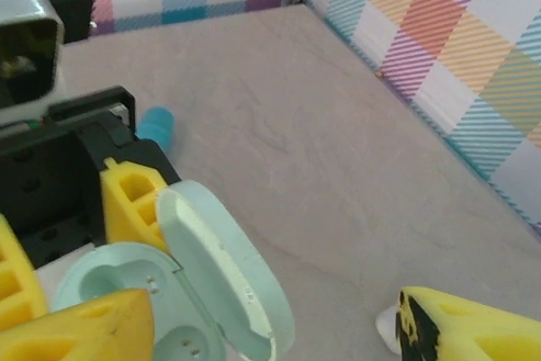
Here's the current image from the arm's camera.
**Question:** What's the depth to the lid located at (256, 338)? Reply in plain English.
**Answer:** 5.3 inches from the camera.

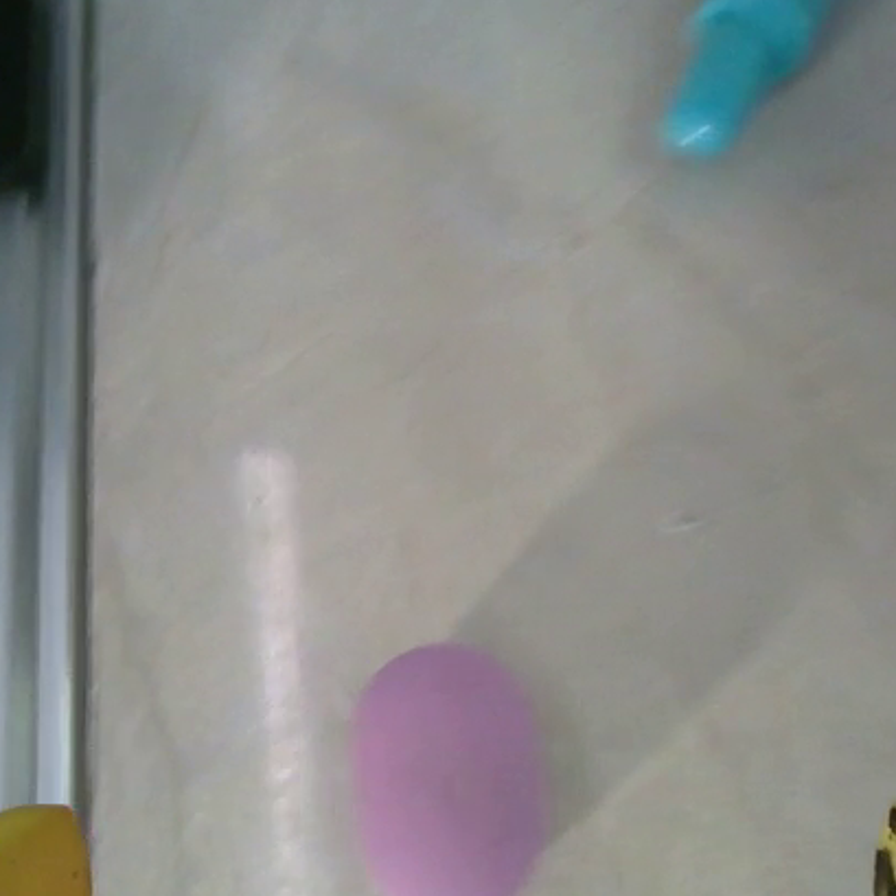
**Question:** What's the depth to the teal pen? Reply in plain English.
**Answer:** 8.9 inches from the camera.

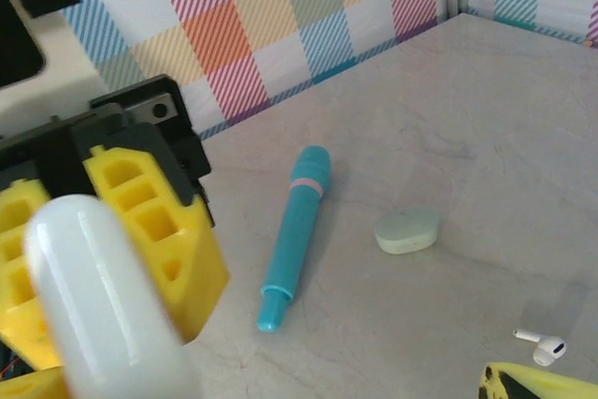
**Question:** What's the depth to the white earbud located at (550, 350)? Reply in plain English.
**Answer:** 11.1 inches from the camera.

